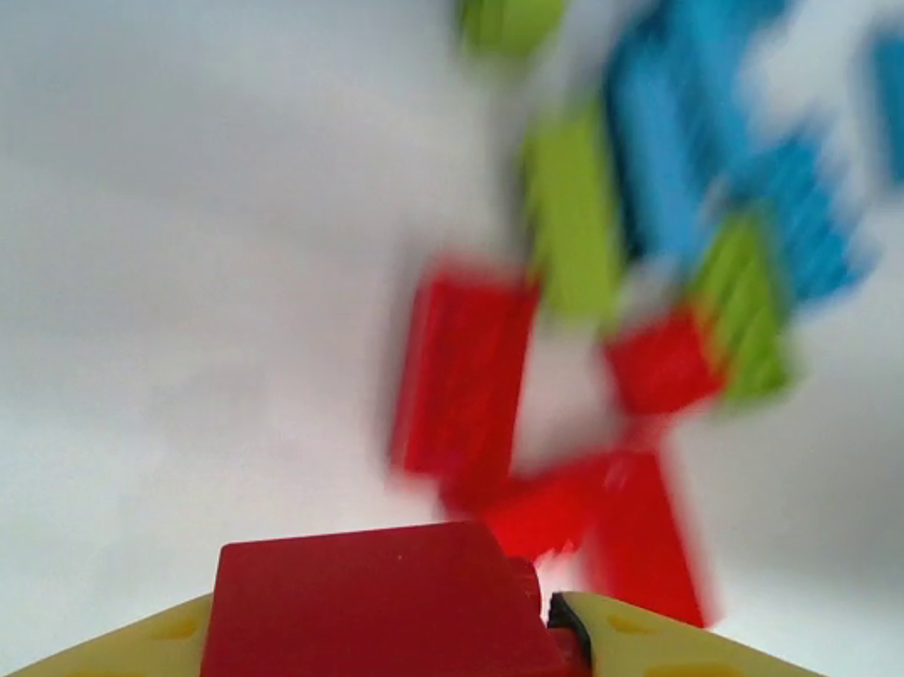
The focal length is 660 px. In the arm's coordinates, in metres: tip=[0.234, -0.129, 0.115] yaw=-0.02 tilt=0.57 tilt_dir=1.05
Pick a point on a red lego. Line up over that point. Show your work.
Red lego: at (377, 655)
Going straight down, the gripper lands at: (402, 631)
Offset right in the picture ≈ -0.011 m
Offset up in the picture ≈ 0.007 m (measured in the arm's xy plane; from this camera angle, the point appears below the landing spot)
Picture right, in the arm's axes = (cos(yaw), sin(yaw)) = (cos(-0.02), sin(-0.02)) = (1.000, -0.020)
Picture up, in the arm's axes = (-sin(yaw), cos(yaw)) = (0.020, 1.000)
Move = offset right × picture right + offset up × picture up = -0.011 × (1.000, -0.020) + 0.007 × (0.020, 1.000) = (-0.011, 0.007) m
New position = tip + move = (0.234, -0.129) + (-0.011, 0.007) = (0.223, -0.122) m
Length of the move = √((-0.011)² + 0.007²) = 0.013 m
Lined up before the move (within 0.02 m)? 0.013 < 0.02, so yes
